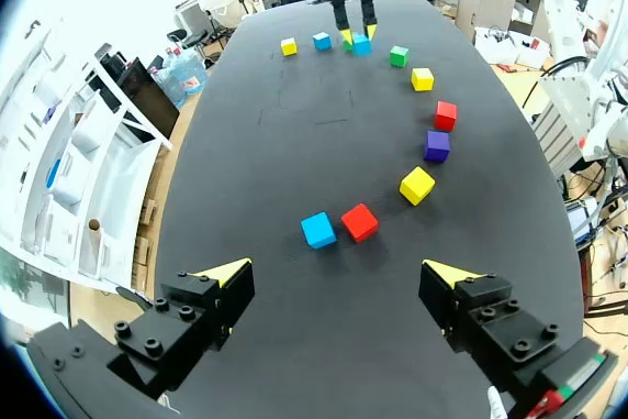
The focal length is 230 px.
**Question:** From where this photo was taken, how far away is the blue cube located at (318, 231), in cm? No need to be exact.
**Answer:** 25

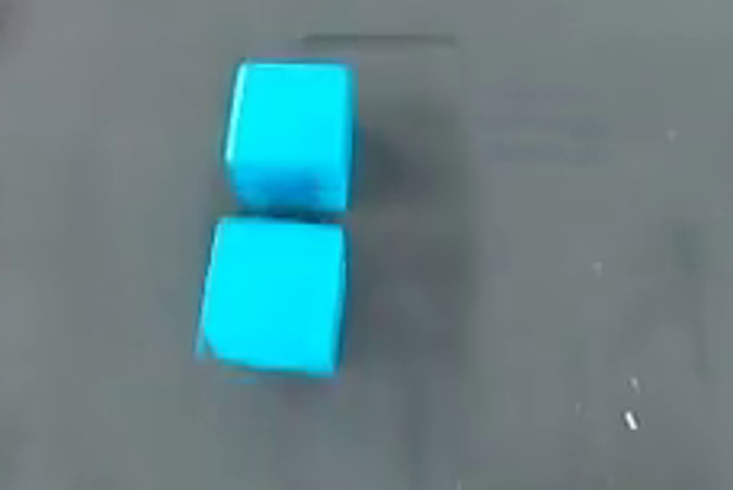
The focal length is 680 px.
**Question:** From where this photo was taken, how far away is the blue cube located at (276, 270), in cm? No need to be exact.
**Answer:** 15

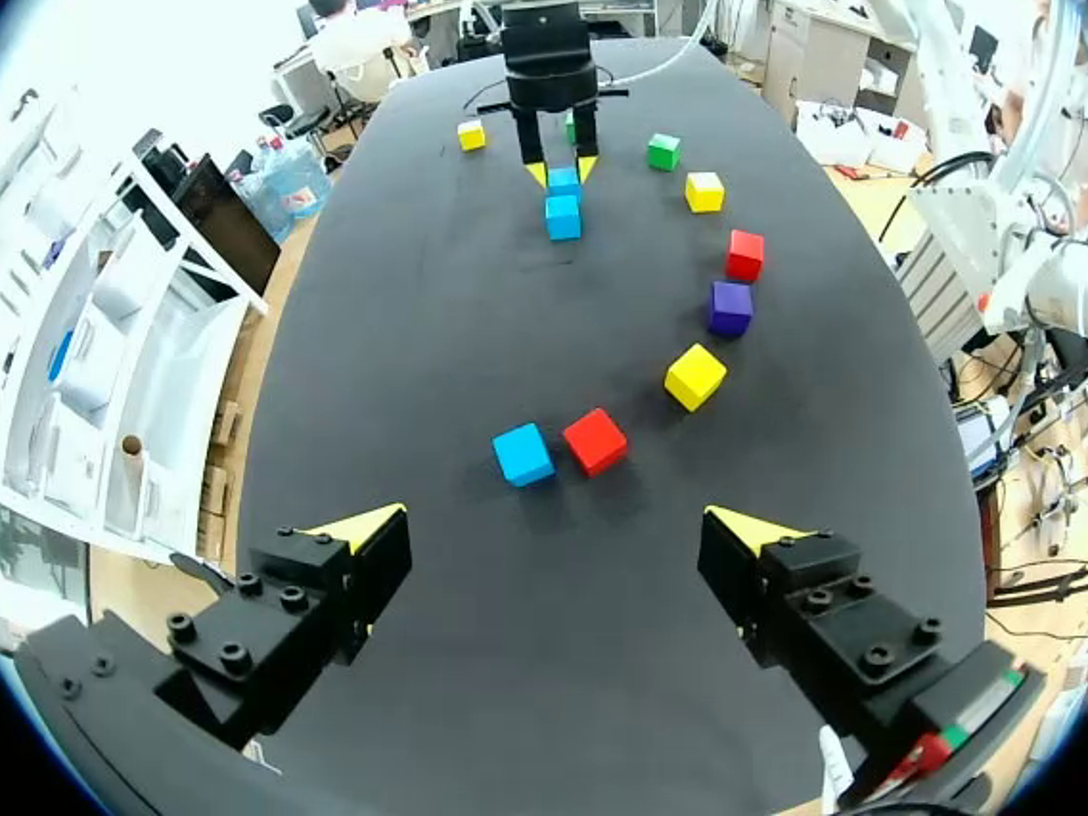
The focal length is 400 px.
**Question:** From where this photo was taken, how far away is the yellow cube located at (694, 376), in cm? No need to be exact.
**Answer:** 26

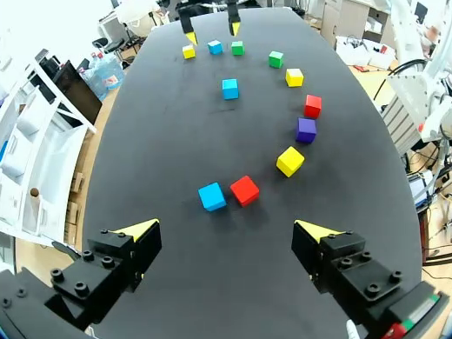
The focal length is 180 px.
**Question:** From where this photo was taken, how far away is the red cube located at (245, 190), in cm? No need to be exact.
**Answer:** 25

